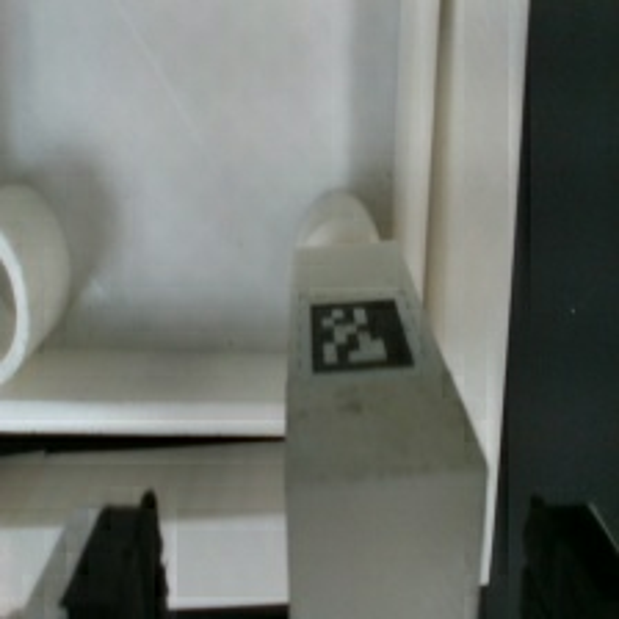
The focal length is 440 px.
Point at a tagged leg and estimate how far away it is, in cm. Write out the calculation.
Position in the image: (374, 415)
Opposite edges: (288, 406), (462, 406)
Size in the image = 462 - 288 = 174 px
Physical size ≈ 3.1 cm
Depth = focal length * physical size / size in the image = 440 * 3.1 / 174 = 7.8 cm
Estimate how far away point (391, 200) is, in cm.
16.1
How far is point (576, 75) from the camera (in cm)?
15.5
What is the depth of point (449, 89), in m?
0.128
